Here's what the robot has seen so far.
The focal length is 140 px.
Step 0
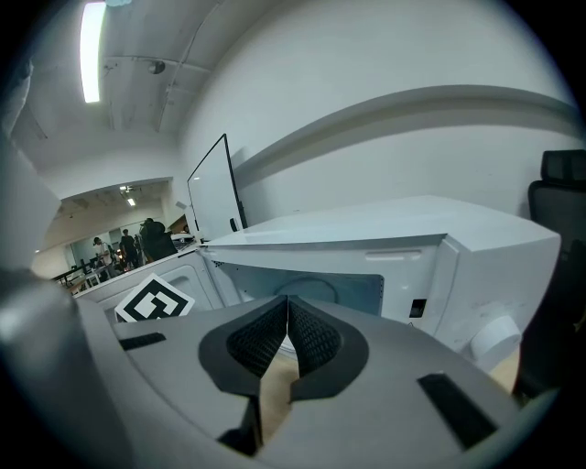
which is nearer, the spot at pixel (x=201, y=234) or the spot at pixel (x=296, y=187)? the spot at pixel (x=296, y=187)
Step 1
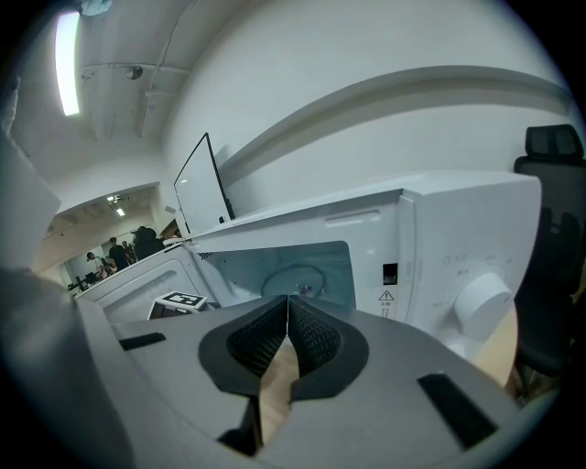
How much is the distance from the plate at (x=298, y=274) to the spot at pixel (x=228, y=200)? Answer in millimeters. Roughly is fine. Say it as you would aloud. eight hundred eighty-one millimetres
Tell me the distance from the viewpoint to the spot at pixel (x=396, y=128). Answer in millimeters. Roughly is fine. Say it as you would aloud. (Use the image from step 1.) five hundred twenty-four millimetres
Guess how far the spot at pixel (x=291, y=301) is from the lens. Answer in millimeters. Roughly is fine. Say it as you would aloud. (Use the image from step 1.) ninety-six millimetres
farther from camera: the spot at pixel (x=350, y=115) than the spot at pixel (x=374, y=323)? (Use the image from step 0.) yes
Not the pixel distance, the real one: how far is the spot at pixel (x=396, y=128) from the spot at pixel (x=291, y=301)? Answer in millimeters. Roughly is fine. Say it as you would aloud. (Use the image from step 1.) nine hundred twenty-one millimetres
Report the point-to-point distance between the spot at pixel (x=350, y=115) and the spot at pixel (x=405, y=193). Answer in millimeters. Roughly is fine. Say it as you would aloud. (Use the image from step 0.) five hundred thirty-two millimetres
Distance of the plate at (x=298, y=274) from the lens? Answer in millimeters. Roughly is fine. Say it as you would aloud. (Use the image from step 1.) four hundred six millimetres
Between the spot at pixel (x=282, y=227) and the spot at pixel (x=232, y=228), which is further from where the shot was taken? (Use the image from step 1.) the spot at pixel (x=232, y=228)
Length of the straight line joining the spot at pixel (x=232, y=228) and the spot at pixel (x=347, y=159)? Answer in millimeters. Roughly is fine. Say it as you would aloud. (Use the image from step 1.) eight hundred eighteen millimetres
